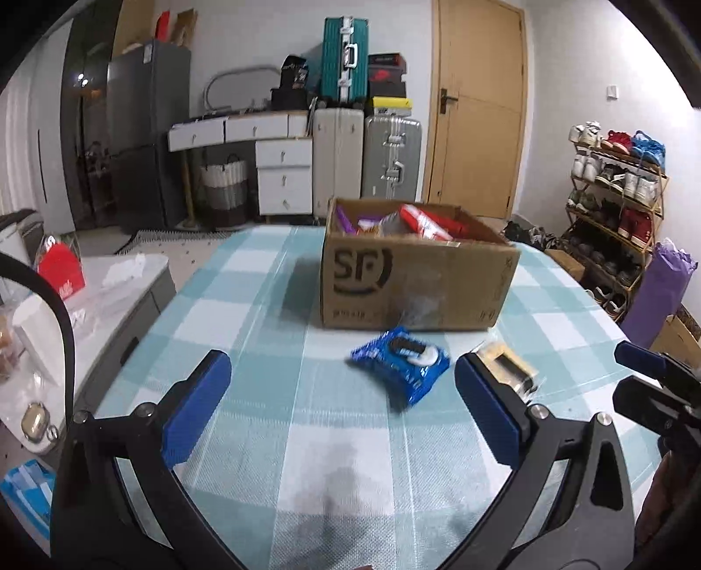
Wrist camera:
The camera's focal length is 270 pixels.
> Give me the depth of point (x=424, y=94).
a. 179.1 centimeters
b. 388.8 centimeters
a
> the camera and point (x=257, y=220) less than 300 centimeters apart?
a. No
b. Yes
b
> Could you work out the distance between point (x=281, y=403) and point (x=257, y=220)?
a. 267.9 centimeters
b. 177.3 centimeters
b
